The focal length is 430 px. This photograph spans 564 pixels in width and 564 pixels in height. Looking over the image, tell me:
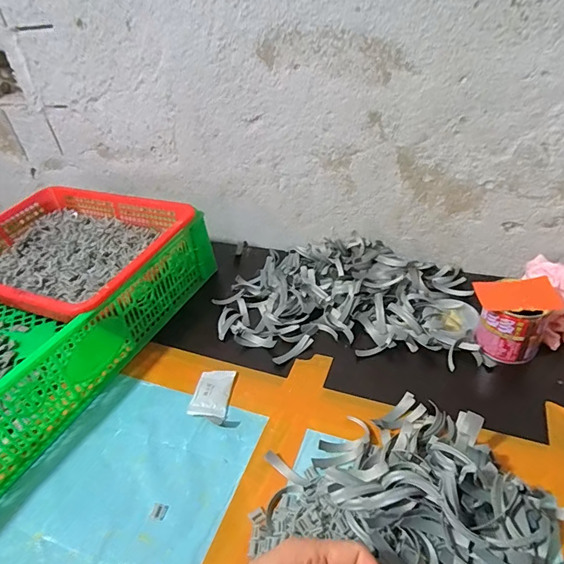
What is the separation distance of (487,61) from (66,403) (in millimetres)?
579

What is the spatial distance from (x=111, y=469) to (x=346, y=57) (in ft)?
1.684

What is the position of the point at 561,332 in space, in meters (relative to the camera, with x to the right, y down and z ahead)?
(0.314, 0.057, 0.467)

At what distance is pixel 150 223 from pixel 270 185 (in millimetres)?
187

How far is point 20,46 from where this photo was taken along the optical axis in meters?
0.671

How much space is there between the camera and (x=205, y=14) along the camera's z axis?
54.1 centimetres

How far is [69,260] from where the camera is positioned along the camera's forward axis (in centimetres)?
62.4

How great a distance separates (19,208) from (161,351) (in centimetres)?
34.3

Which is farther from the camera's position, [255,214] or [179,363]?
[255,214]

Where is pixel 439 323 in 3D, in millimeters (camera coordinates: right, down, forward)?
(188, 51, 501)

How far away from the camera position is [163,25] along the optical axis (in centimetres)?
57.0

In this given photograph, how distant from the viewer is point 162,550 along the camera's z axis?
34.0 centimetres

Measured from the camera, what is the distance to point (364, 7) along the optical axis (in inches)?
18.67

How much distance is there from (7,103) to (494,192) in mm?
794

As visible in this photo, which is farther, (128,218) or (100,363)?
(128,218)

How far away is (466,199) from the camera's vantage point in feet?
1.801

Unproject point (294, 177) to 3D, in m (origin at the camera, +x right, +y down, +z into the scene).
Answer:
(0.018, -0.149, 0.624)

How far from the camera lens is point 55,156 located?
789 millimetres

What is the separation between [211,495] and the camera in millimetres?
374

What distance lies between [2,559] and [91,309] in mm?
232

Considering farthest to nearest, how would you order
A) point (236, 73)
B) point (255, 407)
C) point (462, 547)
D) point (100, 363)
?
point (236, 73), point (100, 363), point (255, 407), point (462, 547)

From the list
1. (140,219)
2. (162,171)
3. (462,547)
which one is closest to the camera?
(462,547)
